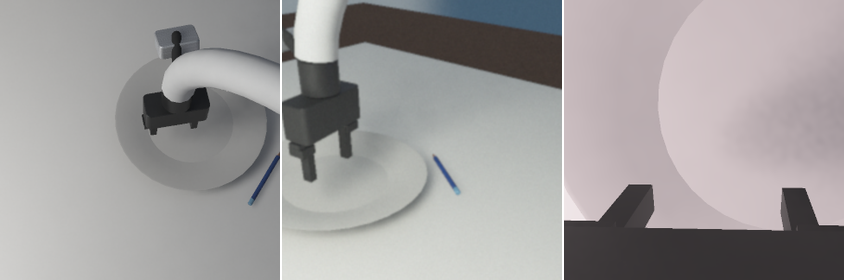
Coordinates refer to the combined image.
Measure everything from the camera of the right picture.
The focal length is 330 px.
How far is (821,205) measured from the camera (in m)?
0.193

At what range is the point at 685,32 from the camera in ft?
0.568

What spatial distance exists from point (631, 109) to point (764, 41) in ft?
0.257

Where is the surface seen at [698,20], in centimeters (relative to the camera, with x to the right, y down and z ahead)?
(-0.2, -5.9, 17.1)

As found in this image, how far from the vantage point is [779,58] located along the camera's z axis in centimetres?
17.1

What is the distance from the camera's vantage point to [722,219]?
202 mm

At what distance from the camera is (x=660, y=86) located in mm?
183

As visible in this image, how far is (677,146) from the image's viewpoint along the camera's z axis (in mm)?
192

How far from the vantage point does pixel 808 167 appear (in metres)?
0.186

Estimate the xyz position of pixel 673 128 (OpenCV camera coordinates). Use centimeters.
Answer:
(-1.6, -0.6, 18.9)

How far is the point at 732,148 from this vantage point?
189 mm
